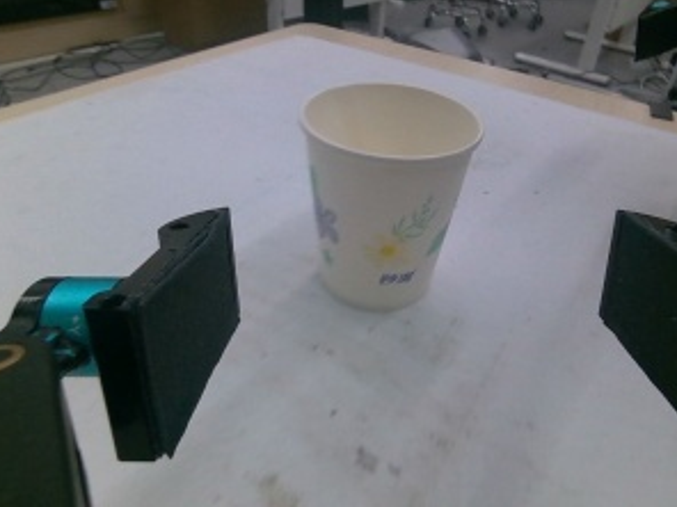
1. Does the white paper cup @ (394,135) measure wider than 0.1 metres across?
Nope.
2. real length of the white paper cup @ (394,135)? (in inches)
3.9
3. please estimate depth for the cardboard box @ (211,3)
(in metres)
2.327
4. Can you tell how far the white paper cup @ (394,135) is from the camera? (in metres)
0.226
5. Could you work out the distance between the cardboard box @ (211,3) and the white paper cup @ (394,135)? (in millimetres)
2470
